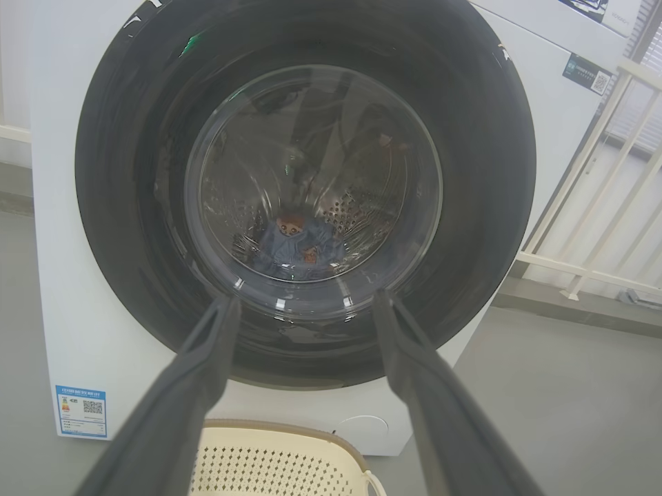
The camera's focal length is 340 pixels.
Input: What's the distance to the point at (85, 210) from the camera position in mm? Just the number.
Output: 310
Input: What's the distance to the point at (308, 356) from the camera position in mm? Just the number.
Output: 414
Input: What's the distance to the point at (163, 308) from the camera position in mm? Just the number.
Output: 366
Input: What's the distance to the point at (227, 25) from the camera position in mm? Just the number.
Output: 268
